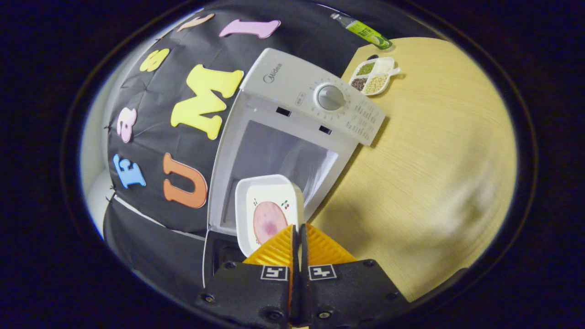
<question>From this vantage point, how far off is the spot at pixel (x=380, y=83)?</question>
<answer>9.3 in.</answer>
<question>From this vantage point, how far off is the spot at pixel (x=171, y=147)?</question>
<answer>19.4 in.</answer>
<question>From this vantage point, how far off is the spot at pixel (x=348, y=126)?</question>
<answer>8.1 in.</answer>
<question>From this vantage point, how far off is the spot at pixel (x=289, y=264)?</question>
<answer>2.9 in.</answer>
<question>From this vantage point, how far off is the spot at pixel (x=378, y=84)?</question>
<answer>9.5 in.</answer>
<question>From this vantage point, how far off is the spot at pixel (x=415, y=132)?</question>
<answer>6.6 in.</answer>
